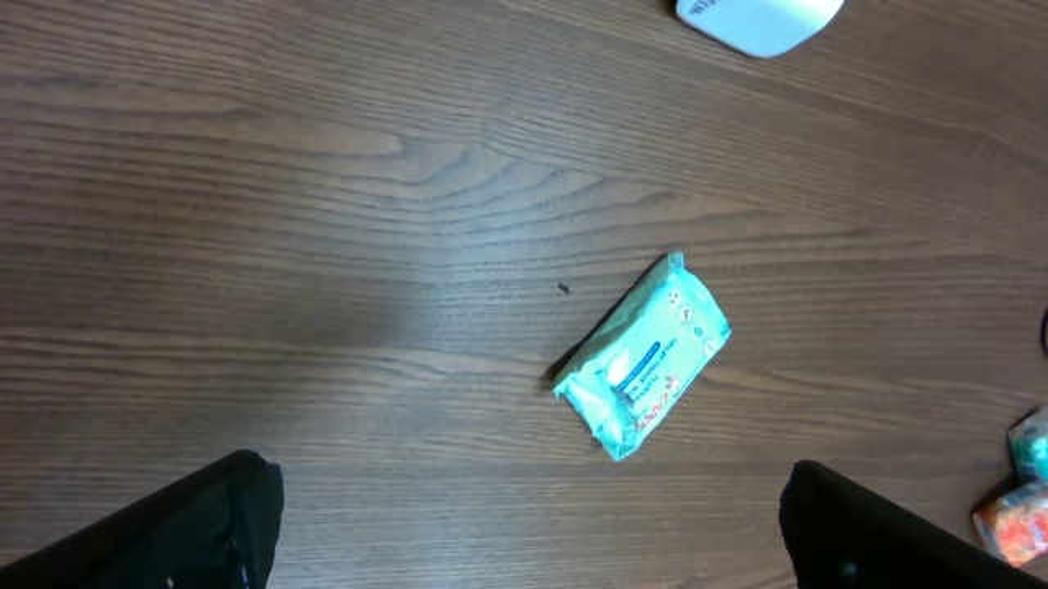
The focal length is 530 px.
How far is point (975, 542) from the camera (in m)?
0.506
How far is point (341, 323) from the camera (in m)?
0.303
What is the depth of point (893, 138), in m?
0.427
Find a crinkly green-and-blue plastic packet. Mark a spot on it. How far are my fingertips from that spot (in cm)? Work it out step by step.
Where the fingertips would meet: pixel (520, 483), depth ~ 9.5 cm
Crinkly green-and-blue plastic packet: pixel (624, 378), depth ~ 33.5 cm
Forward = object depth - fingertip depth = 33.5 - 9.5 = 24.0 cm
Right of the fingertips ~ 6.3 cm
Down from the fingertips ~ 1.9 cm
Total distance = sqrt(forward**2 + right**2 + down**2) = sqrt(24.0**2 + 6.3**2 + 1.9**2) = 24.9 cm
